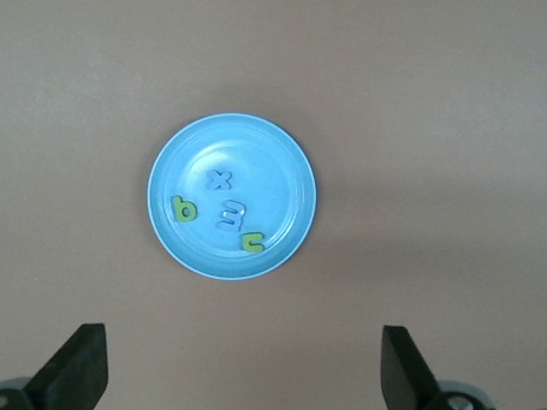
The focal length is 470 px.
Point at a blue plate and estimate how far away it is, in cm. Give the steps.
Position in the image: (230, 195)
Edges: (148, 196), (315, 196)
Size in pixels = 315 − 148 = 167 px
Real size ≈ 19.9 cm
Depth = focal length × real size / size in pixels = 470 × 19.9 / 167 = 56.0 cm
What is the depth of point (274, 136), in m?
0.56
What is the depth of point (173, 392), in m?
0.60
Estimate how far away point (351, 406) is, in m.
0.61
